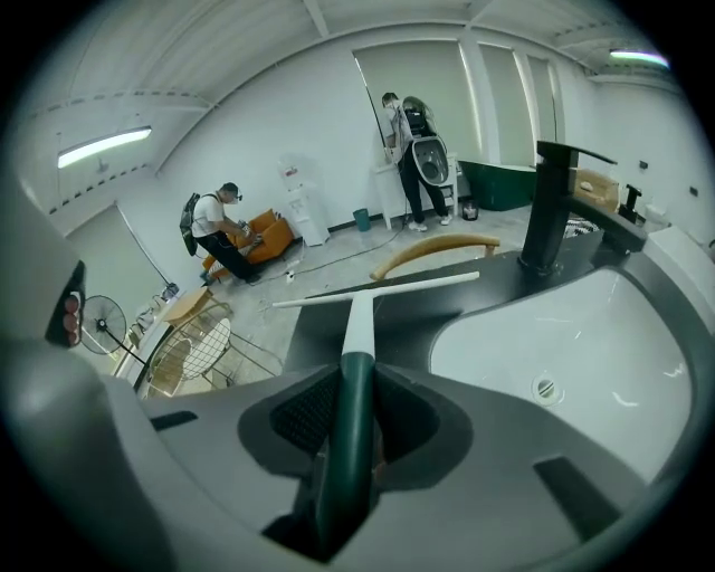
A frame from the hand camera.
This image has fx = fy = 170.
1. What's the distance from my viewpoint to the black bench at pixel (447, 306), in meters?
0.202 m.
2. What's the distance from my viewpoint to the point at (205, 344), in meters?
0.791 m.
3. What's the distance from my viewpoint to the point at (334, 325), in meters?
0.236 m.
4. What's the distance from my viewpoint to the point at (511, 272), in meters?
0.200 m.
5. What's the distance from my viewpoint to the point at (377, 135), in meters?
1.769 m.
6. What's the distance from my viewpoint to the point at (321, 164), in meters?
2.013 m.
